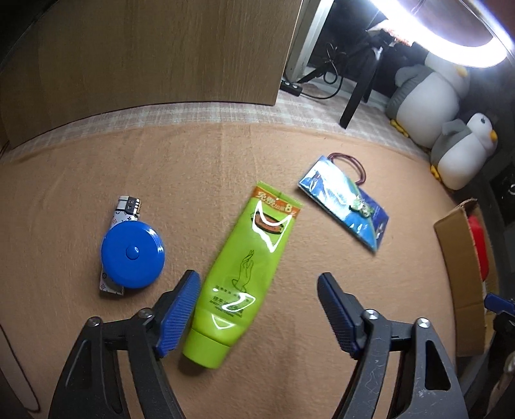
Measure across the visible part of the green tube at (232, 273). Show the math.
Actual size ≈ 4.2 cm
Opposite edges: (213, 264), (267, 291)
Size in the image = √((267 − 213)² + (291 − 264)²) = 60 px
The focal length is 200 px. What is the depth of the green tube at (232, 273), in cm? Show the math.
Distance = focal length × actual size / size in the image = 200 × 4.2 / 60 = 14.0 cm
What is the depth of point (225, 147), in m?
0.195
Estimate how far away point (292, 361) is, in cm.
12.4
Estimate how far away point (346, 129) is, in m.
0.266
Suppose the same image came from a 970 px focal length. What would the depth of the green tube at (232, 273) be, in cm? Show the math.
Distance = focal length × actual size / size in the image = 970 × 4.2 / 60 = 67.9 cm
